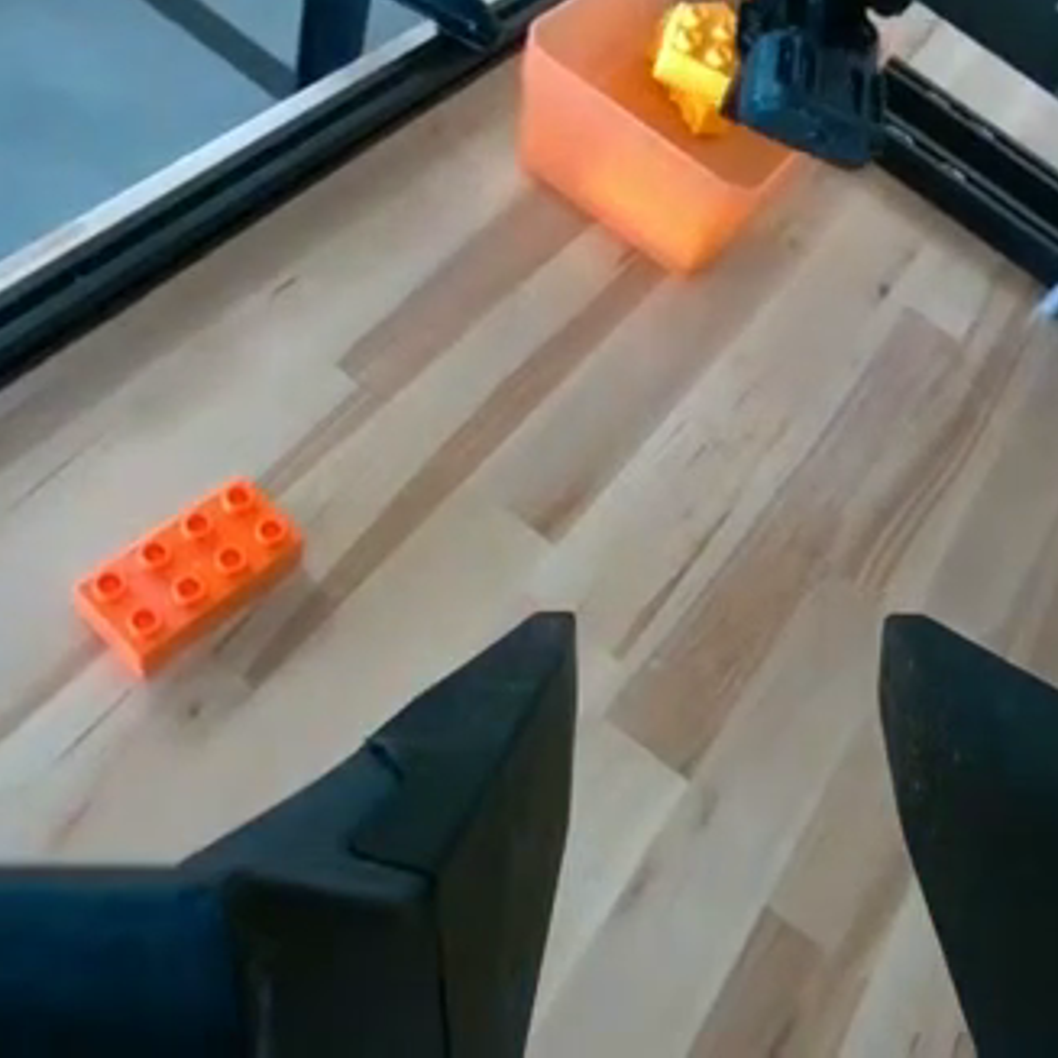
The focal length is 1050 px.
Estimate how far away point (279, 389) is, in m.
0.400
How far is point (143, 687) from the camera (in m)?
0.329
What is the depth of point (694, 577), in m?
0.416
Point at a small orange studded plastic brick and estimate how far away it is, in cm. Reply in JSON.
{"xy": [166, 590], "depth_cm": 32.8}
